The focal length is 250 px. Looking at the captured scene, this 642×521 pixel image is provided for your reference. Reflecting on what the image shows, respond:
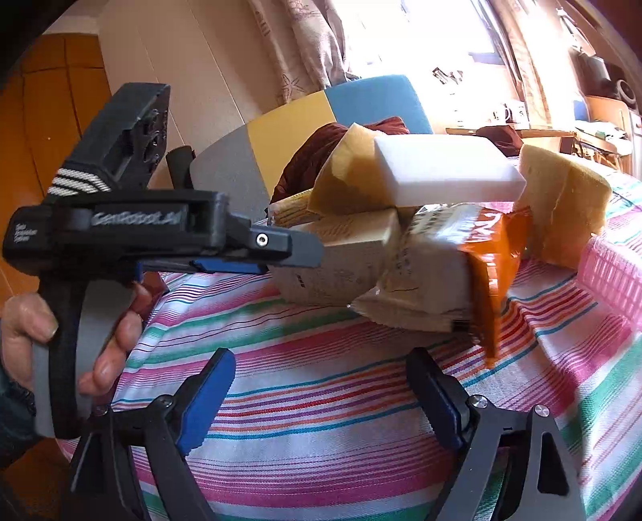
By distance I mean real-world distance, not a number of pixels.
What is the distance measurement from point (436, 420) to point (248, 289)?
22.2 centimetres

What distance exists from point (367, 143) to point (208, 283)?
0.26 metres

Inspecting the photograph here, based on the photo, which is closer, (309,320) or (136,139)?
(136,139)

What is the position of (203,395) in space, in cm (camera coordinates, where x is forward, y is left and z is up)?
(8.6, 4.8, -4.7)

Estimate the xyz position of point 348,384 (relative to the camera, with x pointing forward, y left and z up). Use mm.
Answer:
(119, -15, -53)

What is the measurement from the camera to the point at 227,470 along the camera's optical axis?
0.300 feet

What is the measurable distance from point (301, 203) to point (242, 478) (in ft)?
0.72

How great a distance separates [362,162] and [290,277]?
0.10 meters

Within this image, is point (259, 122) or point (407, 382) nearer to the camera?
point (407, 382)

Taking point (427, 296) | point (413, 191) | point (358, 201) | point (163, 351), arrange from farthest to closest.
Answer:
point (163, 351)
point (358, 201)
point (413, 191)
point (427, 296)

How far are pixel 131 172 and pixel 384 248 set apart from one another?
0.16 meters

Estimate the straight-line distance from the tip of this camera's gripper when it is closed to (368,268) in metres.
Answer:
0.06

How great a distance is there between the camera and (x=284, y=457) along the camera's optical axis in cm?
9.3

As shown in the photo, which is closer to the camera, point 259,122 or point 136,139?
point 136,139

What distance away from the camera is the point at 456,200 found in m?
0.12

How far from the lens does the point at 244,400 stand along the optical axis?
0.13 metres

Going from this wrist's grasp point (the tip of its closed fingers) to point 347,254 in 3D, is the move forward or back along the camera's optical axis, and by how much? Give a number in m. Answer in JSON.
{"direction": "forward", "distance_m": 0.023}

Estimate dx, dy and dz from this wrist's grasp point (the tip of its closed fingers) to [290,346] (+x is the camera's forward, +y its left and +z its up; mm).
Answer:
(32, 21, -7)

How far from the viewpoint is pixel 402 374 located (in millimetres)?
112

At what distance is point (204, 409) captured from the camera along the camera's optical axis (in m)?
0.08

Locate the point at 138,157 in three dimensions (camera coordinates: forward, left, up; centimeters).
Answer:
(10.0, 10.5, 7.2)

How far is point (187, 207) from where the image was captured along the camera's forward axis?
2.69 inches

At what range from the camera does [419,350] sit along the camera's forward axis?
0.342 ft

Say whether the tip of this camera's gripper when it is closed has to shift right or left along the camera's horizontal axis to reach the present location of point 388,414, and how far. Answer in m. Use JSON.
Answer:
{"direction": "right", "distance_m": 0.030}

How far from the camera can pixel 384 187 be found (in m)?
0.16

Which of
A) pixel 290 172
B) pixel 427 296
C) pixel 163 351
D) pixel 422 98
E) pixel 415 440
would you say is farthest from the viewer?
pixel 422 98

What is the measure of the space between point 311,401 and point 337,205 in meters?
0.14
